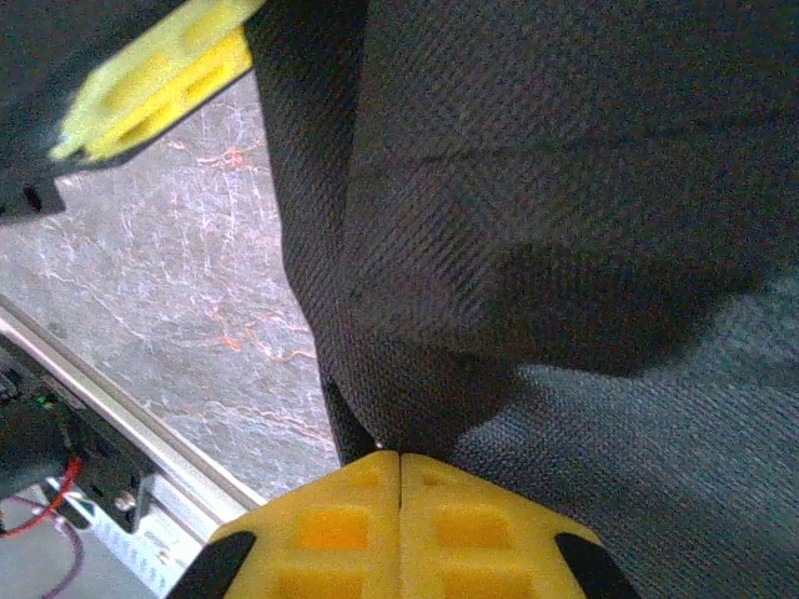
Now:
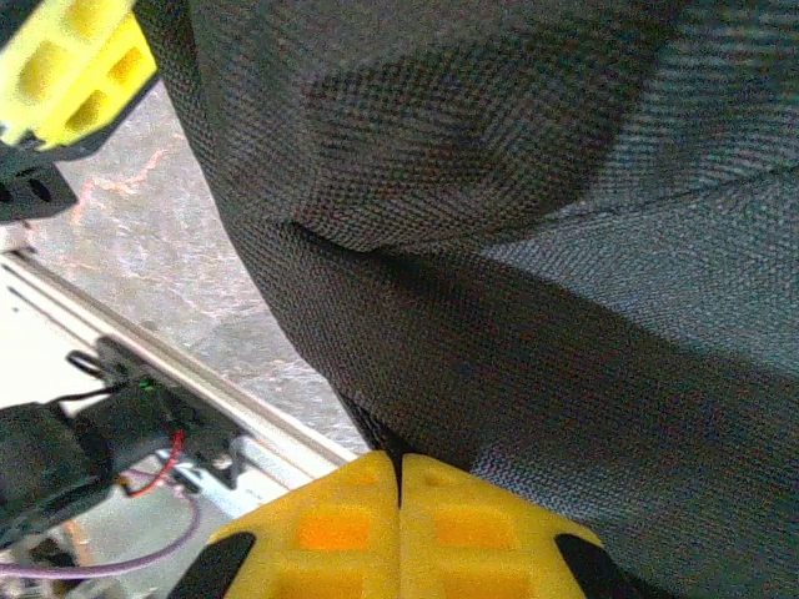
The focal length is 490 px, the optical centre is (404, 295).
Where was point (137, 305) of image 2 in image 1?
[51, 308]
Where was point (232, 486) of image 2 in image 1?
[133, 528]
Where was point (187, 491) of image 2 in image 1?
[71, 524]
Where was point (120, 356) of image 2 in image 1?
[15, 361]
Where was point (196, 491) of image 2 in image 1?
[83, 526]
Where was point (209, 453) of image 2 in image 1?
[108, 488]
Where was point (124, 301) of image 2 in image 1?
[34, 301]
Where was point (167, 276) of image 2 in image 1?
[97, 285]
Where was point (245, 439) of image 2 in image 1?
[157, 479]
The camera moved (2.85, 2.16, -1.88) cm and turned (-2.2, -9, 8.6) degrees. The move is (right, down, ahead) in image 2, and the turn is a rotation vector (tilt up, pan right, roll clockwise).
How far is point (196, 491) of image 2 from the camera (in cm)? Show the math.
Same point in image 1: (83, 526)
Lens distortion: small
Without the rotation = (83, 526) rotated by (2.2, 9, -8.6) degrees = (220, 522)
Parallax in y = 522 - 491 = 31 px
Pixels from centre = 522 - 295 = 227 px
Depth = (focal length * move down - pixels from centre * move ahead) / parallax = (490 * 2.16 - 227 * (-1.88)) / 31 = (1058.4 - (-426.76)) / 31 = 1485.16 / 31 = 47.9 cm
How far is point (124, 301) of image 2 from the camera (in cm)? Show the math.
Same point in image 1: (34, 301)
Lens distortion: small
Without the rotation = (34, 301) rotated by (2.2, 9, -8.6) degrees = (146, 327)
Parallax in y = 327 - 301 = 26 px
Pixels from centre = 327 - 295 = 32 px
Depth = (focal length * move down - pixels from centre * move ahead) / parallax = (490 * 2.16 - 32 * (-1.88)) / 26 = (1058.4 - (-60.16)) / 26 = 1118.56 / 26 = 43.0 cm
